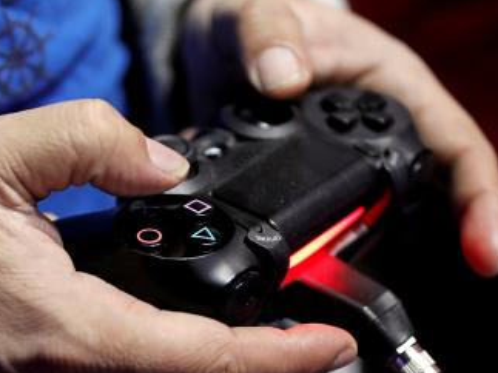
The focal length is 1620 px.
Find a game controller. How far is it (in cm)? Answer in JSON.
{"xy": [255, 201], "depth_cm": 52.2}
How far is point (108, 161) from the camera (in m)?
0.490
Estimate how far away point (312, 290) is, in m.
0.522
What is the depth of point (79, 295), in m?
0.478
